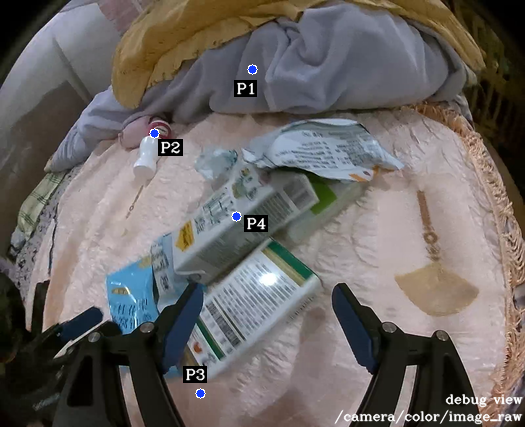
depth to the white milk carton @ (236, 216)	5 inches
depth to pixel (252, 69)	7 inches
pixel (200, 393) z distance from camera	5 inches
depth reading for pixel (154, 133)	11 inches
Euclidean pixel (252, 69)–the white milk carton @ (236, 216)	8 inches
